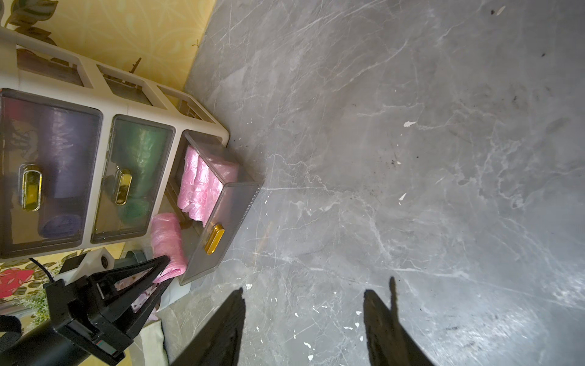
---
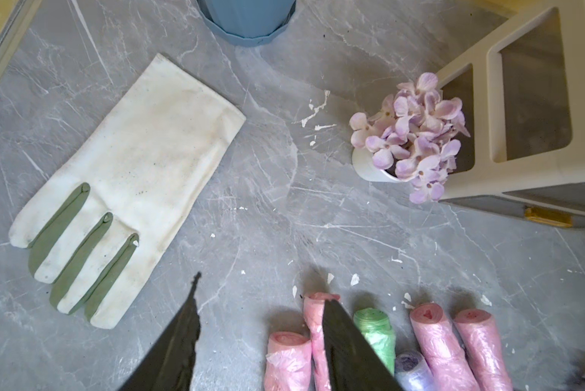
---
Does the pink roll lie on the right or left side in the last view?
Right.
